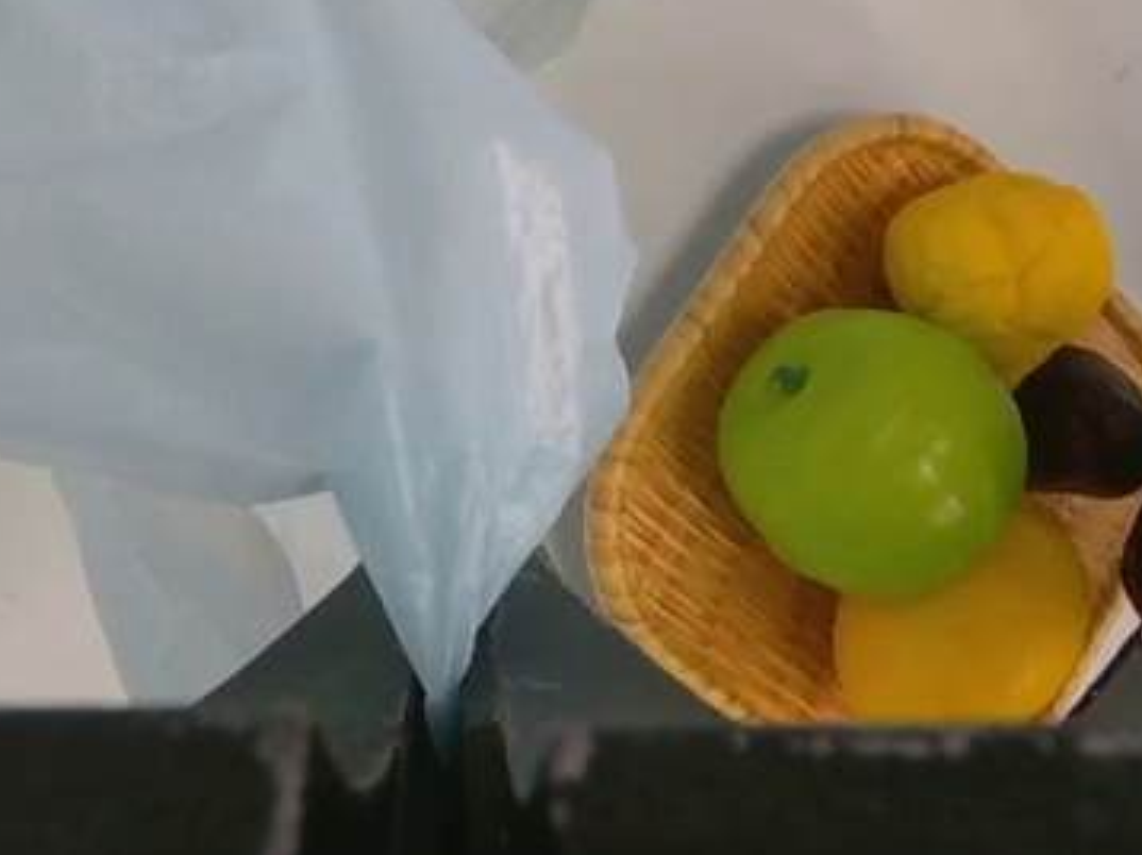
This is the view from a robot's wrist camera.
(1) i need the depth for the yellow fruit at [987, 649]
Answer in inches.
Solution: ~13.9in
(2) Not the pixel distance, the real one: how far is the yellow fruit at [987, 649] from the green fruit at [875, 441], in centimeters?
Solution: ~7.9cm
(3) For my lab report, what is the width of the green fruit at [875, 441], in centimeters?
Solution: ~8.0cm
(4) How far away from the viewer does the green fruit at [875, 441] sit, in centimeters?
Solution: ~32.4cm
